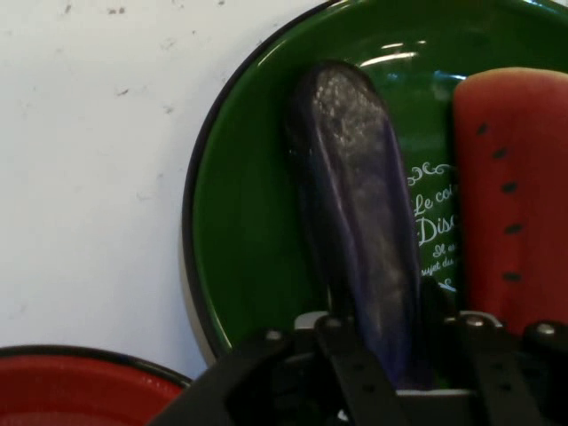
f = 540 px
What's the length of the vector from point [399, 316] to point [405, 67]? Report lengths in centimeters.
Roughly 13.7 cm in a straight line.
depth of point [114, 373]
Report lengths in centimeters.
The camera is 19.0 cm from point [114, 373].
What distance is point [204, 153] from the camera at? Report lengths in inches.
The depth is 8.7 in.
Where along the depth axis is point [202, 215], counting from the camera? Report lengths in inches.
Around 8.5 in.
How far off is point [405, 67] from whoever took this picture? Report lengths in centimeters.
The depth is 26.3 cm.
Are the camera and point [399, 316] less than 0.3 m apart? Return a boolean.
True
